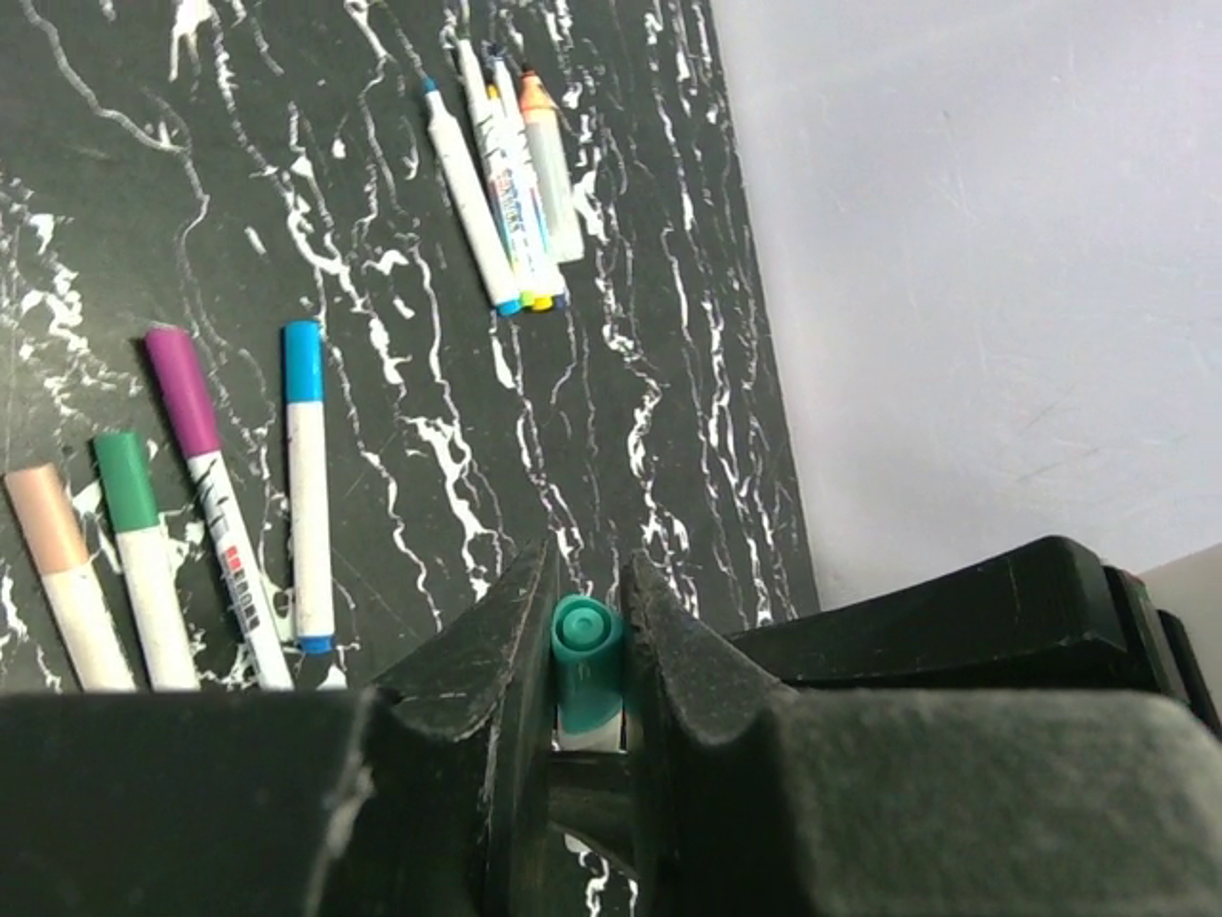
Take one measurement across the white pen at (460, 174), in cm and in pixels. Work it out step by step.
Real span ≈ 11.2 cm
Edges: (426, 79), (511, 314)
Apparent span = √((511 − 426)² + (314 − 79)²) = 250 px
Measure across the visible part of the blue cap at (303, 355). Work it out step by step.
Real span ≈ 2.9 cm
Edges: (303, 321), (303, 400)
Apparent span = 400 − 321 = 79 px
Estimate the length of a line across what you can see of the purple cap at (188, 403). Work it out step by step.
Real span ≈ 4.1 cm
Edges: (163, 328), (205, 453)
Apparent span = √((205 − 163)² + (453 − 328)²) = 132 px
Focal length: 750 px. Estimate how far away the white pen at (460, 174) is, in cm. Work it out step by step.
Depth = focal length × real span / apparent span = 750 × 11.2 / 250 = 33.6 cm
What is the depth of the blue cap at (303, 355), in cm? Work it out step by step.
Depth = focal length × real span / apparent span = 750 × 2.9 / 79 = 27.5 cm
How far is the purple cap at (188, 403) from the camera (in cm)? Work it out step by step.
Depth = focal length × real span / apparent span = 750 × 4.1 / 132 = 23.3 cm
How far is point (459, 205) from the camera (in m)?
0.35
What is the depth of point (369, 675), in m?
0.30
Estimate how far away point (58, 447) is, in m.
0.22
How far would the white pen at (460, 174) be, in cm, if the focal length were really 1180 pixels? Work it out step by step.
Depth = focal length × real span / apparent span = 1180 × 11.2 / 250 = 52.9 cm
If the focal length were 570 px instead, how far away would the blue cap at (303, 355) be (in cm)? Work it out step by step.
Depth = focal length × real span / apparent span = 570 × 2.9 / 79 = 20.9 cm
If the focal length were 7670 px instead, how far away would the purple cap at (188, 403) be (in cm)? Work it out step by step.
Depth = focal length × real span / apparent span = 7670 × 4.1 / 132 = 238.2 cm
